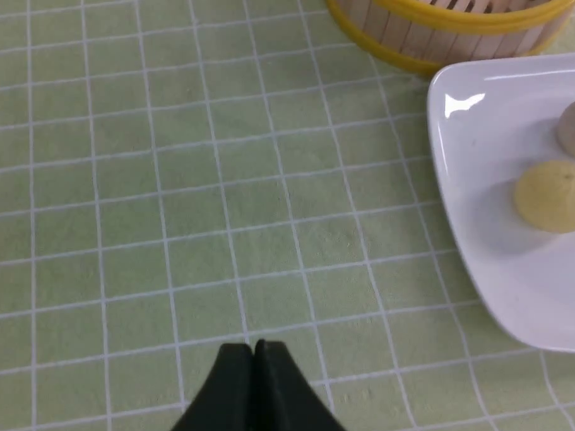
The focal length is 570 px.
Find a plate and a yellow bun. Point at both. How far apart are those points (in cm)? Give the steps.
Plate: at (550, 278), depth ≈ 40.9 cm
Yellow bun: at (555, 196), depth ≈ 39.9 cm
Difference in the image plane ≈ 5.8 cm
Depth difference = 40.9 - 39.9 = 1.0 cm
Distance = sqrt(difference in the image plane^2 + depth difference^2) = sqrt(5.8^2 + 1.0^2) = 5.9 cm
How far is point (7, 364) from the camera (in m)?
0.394
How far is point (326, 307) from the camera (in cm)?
40.8
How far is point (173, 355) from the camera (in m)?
0.395
